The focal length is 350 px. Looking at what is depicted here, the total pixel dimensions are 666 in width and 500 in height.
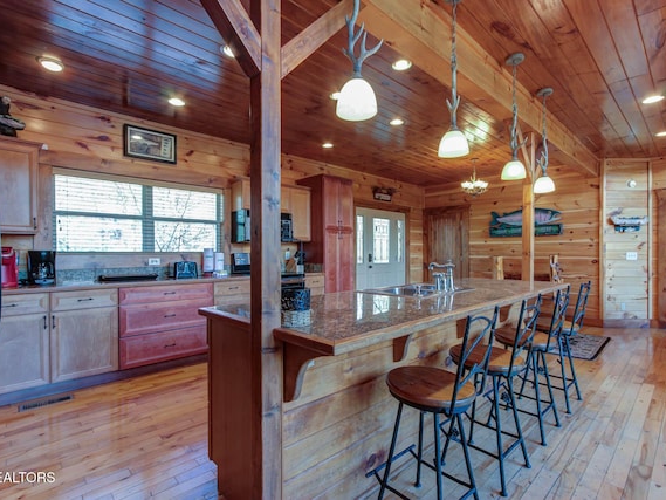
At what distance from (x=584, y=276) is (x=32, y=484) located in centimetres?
686

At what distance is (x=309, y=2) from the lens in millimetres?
1962

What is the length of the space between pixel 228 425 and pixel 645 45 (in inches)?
143

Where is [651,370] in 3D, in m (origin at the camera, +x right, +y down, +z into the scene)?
(3.21, 1.22, 3.57)

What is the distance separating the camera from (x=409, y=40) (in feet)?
6.33

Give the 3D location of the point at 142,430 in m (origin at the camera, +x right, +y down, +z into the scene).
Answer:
(-1.30, 1.23, 2.32)

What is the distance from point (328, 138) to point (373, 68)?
5.73ft

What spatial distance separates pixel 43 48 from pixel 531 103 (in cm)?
398

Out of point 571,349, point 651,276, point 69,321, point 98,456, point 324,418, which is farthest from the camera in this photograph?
point 651,276

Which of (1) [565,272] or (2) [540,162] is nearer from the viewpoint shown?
(2) [540,162]

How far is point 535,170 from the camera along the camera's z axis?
12.5ft

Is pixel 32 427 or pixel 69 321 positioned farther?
pixel 69 321

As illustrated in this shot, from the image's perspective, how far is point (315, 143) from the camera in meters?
4.56

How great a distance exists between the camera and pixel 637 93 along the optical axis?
3.21m

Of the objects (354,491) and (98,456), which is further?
(98,456)

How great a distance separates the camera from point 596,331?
5.20 m

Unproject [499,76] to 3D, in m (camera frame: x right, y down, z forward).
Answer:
(1.28, -1.34, 2.70)

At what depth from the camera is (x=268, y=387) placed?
4.35 ft

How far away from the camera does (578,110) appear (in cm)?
359

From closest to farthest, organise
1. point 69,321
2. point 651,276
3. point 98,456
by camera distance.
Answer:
point 98,456
point 69,321
point 651,276

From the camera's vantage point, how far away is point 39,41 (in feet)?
7.55

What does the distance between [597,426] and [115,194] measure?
468cm

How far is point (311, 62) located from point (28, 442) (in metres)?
3.20
